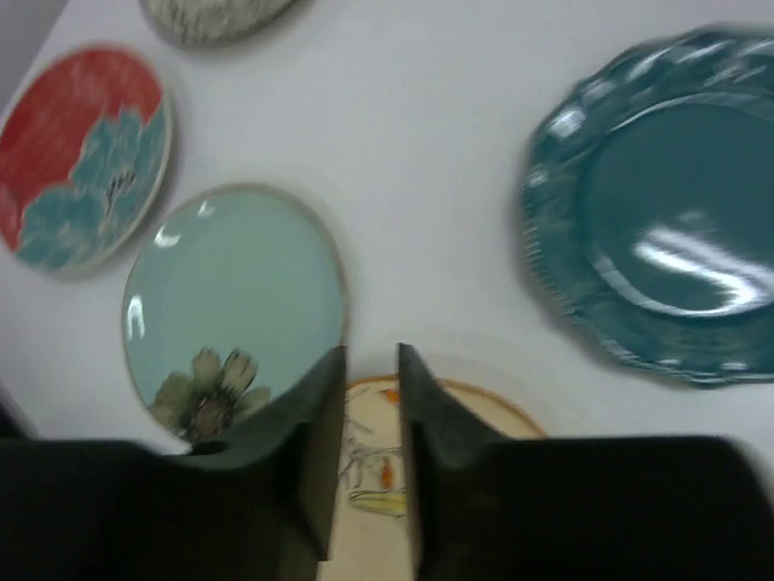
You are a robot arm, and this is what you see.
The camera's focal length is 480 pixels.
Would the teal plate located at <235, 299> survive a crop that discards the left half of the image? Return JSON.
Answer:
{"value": "no"}
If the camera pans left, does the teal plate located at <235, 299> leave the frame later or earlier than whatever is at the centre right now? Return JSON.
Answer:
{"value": "later"}
